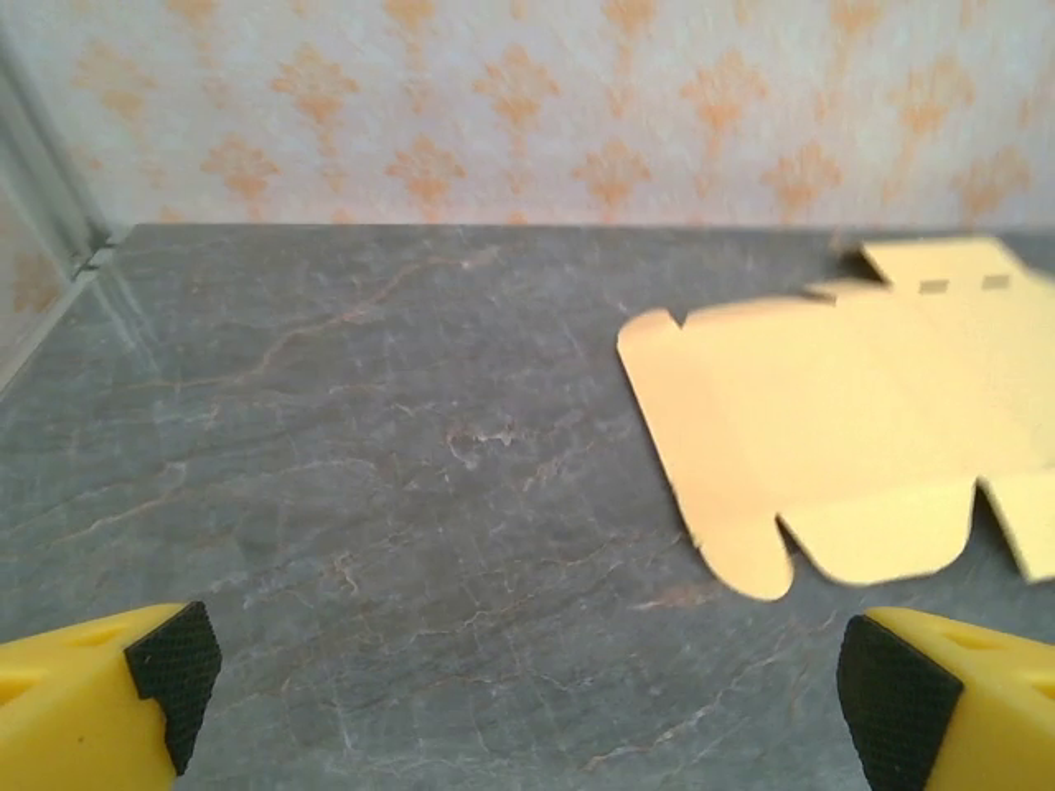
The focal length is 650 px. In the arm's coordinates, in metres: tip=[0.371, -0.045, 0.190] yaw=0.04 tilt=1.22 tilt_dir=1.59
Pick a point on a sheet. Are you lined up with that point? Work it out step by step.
Sheet: pixel (858, 435)
Spot straight below the gripper: below the image
Offset right in the image ≈ 0.174 m
Offset up in the image ≈ 0.177 m
Image right, in the arm's axes = (cos(yaw), sin(yaw)) = (cos(0.04), sin(0.04)) = (0.999, 0.040)
Image up, in the arm's axes = (-sin(yaw), cos(yaw)) = (-0.040, 0.999)
Move = offset right * image right + offset up * image up = 0.174 * (0.999, 0.040) + 0.177 * (-0.040, 0.999) = (0.167, 0.184) m
New position = tip + move = (0.371, -0.045) + (0.167, 0.184) = (0.538, 0.139) m
Distance to move = sqrt(0.167^2 + 0.184^2) = 0.248 m
Lined up (within 0.02 m)? 0.248 >= 0.02, so no
